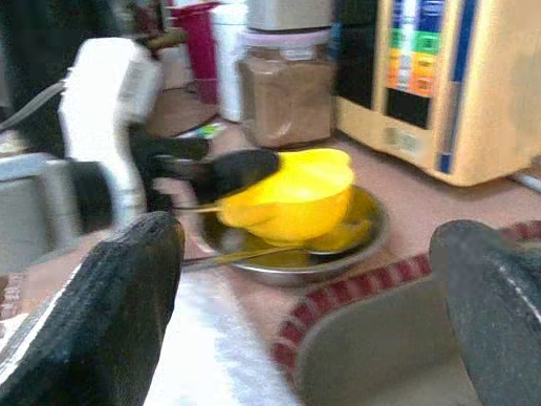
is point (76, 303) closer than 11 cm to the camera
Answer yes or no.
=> yes
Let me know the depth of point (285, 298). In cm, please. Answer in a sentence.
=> The z-distance from the camera to point (285, 298) is 30.2 cm.
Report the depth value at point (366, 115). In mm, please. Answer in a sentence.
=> From the viewpoint of this photo, point (366, 115) is 490 mm away.
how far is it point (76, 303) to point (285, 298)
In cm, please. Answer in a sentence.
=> The distance from point (76, 303) to point (285, 298) is 24.9 cm.
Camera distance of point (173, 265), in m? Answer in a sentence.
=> The distance between the lens and point (173, 265) is 0.093 m.
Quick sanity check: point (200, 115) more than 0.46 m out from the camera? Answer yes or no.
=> yes
